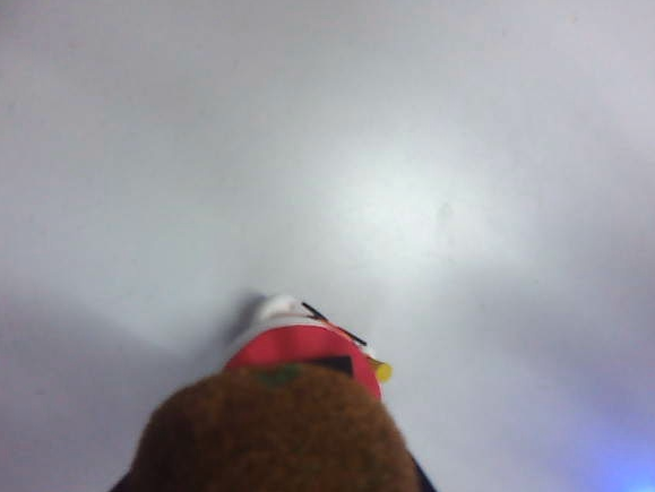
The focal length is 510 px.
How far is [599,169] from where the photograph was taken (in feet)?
0.74

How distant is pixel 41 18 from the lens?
18.2 cm

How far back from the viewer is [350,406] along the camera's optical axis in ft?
0.26

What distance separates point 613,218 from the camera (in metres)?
0.23

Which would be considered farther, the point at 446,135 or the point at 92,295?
the point at 446,135

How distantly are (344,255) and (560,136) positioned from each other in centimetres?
10.8

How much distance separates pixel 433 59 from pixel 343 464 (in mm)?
182

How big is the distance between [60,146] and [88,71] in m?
0.03

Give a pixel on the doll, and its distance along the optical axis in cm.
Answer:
[304, 343], 15.4 cm

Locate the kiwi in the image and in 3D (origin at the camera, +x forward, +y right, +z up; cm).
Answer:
[278,447], at (7.0, -0.7, -2.7)

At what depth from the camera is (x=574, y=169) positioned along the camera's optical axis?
22.3 centimetres

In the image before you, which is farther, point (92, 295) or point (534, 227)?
point (534, 227)

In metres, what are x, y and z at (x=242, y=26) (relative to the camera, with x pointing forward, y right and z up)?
(0.196, -0.032, 0.083)

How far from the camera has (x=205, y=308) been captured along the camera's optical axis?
19.1 centimetres

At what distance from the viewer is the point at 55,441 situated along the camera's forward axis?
0.18 meters

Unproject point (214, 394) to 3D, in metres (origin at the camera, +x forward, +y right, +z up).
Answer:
(0.083, -0.018, -0.024)

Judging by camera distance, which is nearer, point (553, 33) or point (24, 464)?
point (24, 464)

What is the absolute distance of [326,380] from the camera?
0.08 meters

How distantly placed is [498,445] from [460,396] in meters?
0.03
